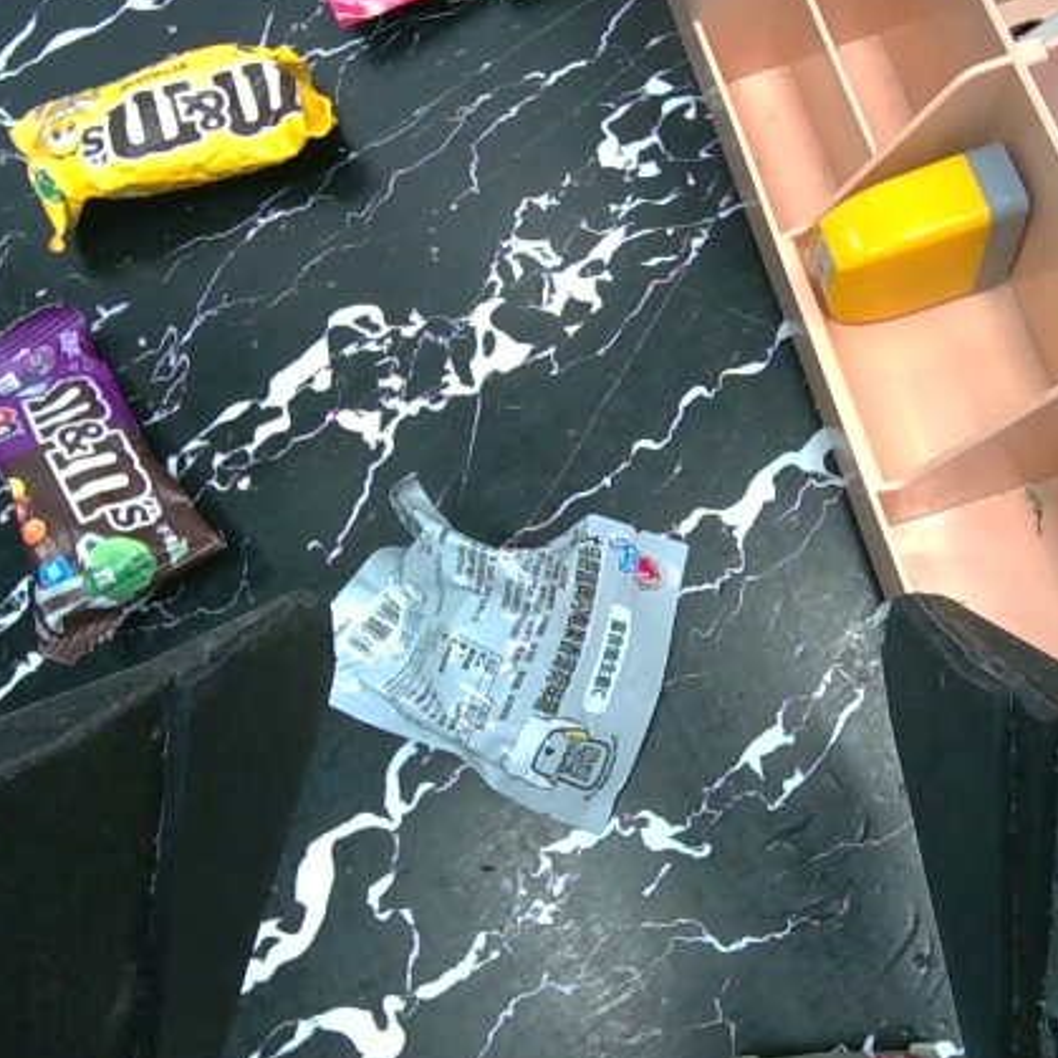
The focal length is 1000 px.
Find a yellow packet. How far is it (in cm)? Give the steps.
Pixel: (225, 109)
Edges: (34, 185), (310, 73)
Span in pixels = √((310 − 34)² + (185 − 73)²) = 298 px
Physical span ≈ 10.5 cm
Depth = focal length × physical span ÷ span in pixels = 1000 × 10.5 ÷ 298 = 35.2 cm
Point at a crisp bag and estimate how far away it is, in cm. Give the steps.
Pixel: (518, 660)
Edges: (344, 589), (657, 694)
Span in pixels = √((657 − 344)² + (694 − 589)²) = 330 px
Physical span ≈ 9.7 cm
Depth = focal length × physical span ÷ span in pixels = 1000 × 9.7 ÷ 330 = 29.4 cm
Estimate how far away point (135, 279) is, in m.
0.362
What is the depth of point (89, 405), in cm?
32.8
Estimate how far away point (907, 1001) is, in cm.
26.3
